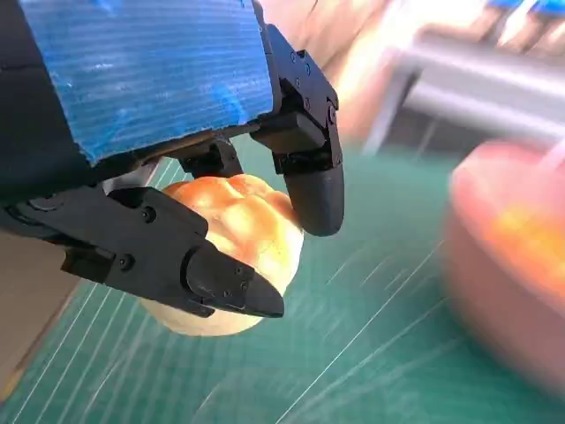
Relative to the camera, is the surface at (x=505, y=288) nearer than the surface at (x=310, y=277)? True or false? True
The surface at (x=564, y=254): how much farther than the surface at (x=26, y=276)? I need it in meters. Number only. 0.046
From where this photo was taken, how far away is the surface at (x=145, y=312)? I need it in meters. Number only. 0.213
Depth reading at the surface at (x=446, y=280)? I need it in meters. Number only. 0.288
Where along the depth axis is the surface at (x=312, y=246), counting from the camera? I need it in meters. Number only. 0.290
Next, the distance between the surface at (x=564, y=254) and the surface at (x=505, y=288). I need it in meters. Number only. 0.136
